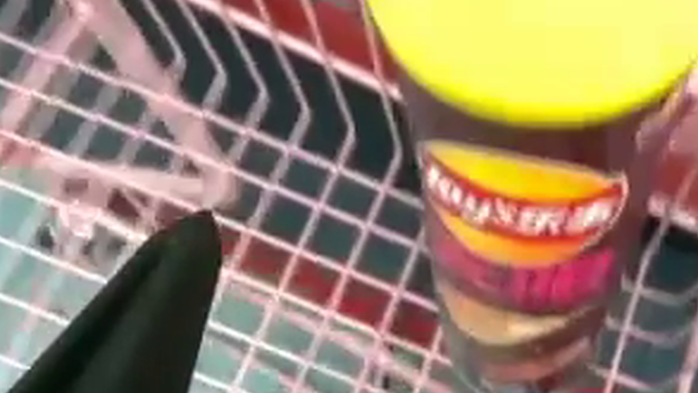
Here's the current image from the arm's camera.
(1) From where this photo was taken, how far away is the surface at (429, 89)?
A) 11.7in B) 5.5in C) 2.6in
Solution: B)
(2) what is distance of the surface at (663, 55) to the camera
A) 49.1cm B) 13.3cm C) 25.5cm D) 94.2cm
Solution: B)
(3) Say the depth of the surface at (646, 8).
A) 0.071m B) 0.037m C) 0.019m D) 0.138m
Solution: D)
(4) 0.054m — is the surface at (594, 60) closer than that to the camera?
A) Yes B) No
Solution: B)
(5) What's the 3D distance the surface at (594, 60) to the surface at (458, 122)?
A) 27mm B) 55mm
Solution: A)
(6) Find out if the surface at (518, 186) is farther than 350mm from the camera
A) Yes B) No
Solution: B)
